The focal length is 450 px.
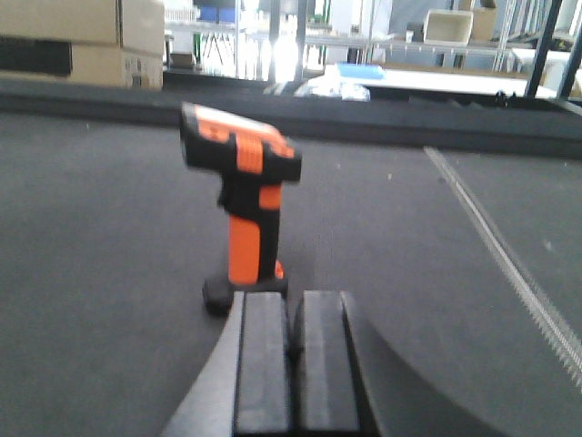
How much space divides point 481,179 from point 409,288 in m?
0.408

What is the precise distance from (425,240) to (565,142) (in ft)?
1.883

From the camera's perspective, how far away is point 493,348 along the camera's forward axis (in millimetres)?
387

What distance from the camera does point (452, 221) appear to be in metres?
0.622

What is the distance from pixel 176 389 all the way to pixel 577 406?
293 millimetres

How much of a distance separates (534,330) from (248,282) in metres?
0.262

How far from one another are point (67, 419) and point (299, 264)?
0.262m

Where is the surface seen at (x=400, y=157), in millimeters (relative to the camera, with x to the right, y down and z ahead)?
(220, -93, 893)

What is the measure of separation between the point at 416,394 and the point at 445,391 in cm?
29.3

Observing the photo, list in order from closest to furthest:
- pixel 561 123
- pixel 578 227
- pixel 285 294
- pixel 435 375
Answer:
1. pixel 435 375
2. pixel 285 294
3. pixel 578 227
4. pixel 561 123

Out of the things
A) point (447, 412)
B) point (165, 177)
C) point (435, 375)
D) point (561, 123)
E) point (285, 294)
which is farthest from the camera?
point (561, 123)

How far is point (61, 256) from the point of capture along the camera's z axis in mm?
488

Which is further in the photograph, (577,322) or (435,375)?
(577,322)

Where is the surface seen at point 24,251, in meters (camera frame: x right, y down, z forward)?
(-0.286, 0.051, 0.492)

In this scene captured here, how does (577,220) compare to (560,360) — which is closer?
(560,360)

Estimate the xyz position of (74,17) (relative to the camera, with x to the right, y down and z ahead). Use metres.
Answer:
(-0.460, -0.399, 0.976)

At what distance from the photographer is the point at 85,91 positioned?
3.298 feet

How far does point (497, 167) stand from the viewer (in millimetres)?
856

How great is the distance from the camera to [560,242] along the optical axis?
0.584m

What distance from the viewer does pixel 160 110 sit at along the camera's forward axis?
1.005m

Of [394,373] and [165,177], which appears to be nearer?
[394,373]

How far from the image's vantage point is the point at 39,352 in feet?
1.159

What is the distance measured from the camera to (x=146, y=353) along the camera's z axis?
0.358 metres
